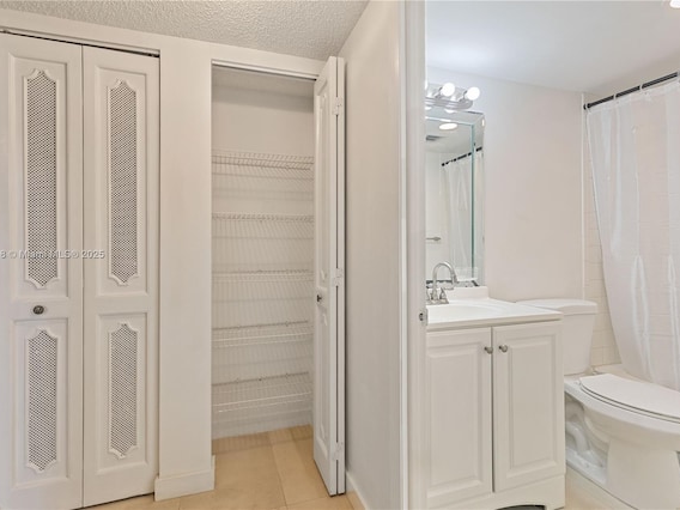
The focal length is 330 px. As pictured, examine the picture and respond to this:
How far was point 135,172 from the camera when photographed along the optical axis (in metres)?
1.53

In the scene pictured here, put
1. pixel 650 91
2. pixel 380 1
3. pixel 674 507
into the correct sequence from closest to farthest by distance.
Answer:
1. pixel 380 1
2. pixel 674 507
3. pixel 650 91

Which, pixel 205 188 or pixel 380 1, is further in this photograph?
pixel 205 188

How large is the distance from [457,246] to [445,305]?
48 centimetres

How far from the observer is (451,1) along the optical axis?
145cm

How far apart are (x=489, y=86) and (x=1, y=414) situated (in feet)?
9.86

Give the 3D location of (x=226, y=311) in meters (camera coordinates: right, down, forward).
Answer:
(-0.71, 0.36, 2.06)

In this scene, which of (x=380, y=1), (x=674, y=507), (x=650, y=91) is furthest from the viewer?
(x=650, y=91)

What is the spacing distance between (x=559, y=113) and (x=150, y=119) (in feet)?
8.14

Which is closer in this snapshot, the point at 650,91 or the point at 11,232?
the point at 11,232

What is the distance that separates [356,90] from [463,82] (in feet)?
2.99

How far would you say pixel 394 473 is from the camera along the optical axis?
1164 mm

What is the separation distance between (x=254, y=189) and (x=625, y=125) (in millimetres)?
2376

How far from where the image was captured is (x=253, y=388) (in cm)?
214

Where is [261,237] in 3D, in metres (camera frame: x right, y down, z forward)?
(-0.51, -0.11, 2.13)

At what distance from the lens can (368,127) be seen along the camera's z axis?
138 cm

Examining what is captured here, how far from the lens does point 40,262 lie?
4.67 feet

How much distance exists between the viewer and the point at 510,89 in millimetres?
2107

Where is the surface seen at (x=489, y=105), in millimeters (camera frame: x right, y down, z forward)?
(925, -925, 2061)

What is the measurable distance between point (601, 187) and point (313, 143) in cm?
195

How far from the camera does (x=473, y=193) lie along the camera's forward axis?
6.71 feet

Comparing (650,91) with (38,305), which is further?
(650,91)

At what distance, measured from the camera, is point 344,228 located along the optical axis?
1.60m
